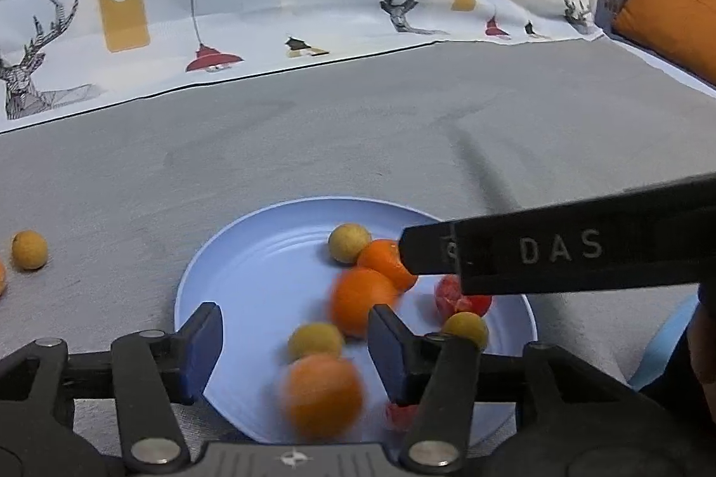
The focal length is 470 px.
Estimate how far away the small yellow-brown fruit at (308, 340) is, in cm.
23.9
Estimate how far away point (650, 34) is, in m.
1.073
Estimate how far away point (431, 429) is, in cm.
6.6
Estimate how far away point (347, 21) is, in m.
0.726
